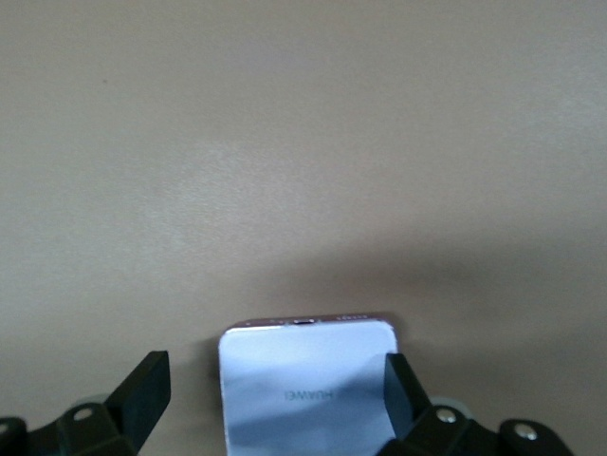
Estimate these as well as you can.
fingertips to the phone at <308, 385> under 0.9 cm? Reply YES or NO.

NO

